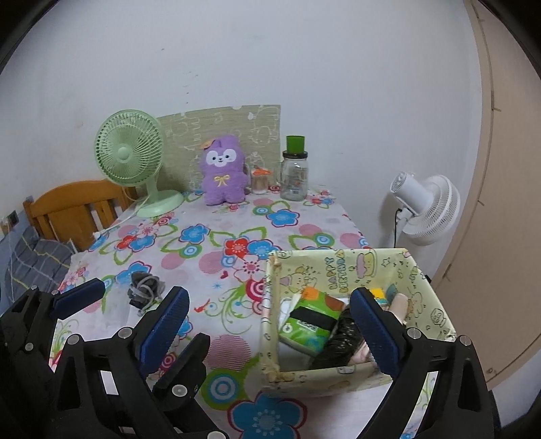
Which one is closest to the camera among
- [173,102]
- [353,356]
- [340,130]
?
[353,356]

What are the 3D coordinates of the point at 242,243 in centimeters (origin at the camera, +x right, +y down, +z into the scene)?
(-5.6, 2.5, 43.7)

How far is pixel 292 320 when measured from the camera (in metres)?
0.215

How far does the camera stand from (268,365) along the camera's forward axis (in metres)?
0.135

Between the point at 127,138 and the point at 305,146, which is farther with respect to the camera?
the point at 305,146

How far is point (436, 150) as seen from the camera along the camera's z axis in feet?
2.151

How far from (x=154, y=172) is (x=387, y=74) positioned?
857 millimetres

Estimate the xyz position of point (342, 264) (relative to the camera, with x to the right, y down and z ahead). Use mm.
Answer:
(95, 43, 256)

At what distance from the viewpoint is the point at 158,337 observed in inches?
2.87

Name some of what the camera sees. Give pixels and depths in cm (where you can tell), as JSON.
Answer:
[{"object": "yellow patterned box", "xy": [345, 314]}, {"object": "purple plush toy", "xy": [223, 171], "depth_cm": 57.3}, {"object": "green desk fan", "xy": [130, 154], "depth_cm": 41.3}, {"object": "green tissue pack", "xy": [313, 321], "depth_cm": 21.3}]

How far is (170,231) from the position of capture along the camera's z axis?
0.486 meters

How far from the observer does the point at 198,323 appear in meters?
0.271

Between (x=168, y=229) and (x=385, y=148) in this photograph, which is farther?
(x=385, y=148)

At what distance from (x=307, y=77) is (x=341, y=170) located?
1.178 ft

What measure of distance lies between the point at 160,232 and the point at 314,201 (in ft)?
1.442

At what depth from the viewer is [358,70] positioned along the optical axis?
50.9 cm

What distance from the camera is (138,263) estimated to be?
37.9cm

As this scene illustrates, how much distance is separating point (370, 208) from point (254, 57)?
28.72 inches
